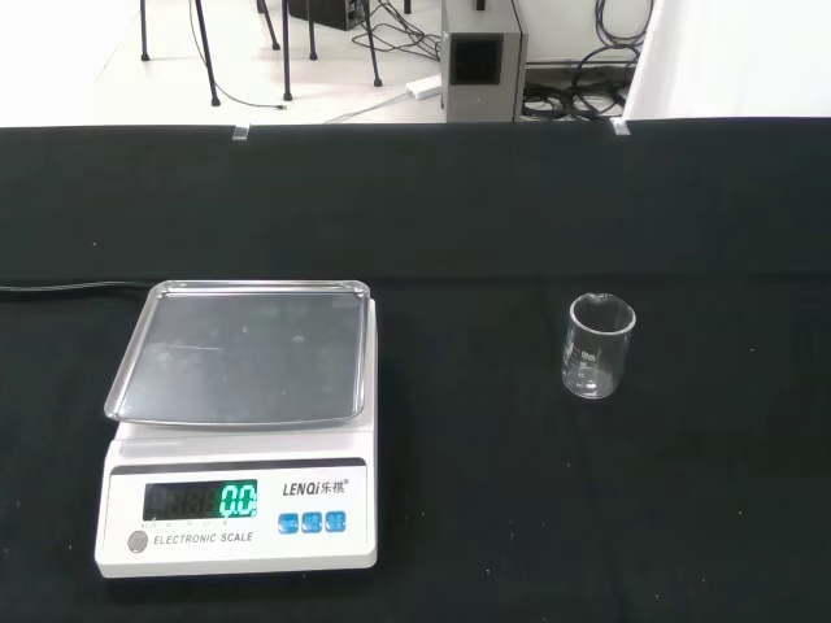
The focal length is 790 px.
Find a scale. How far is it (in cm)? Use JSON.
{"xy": [242, 441], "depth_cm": 57.1}
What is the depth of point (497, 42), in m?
2.11
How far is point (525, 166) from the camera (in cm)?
98.5
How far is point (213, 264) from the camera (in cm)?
82.4
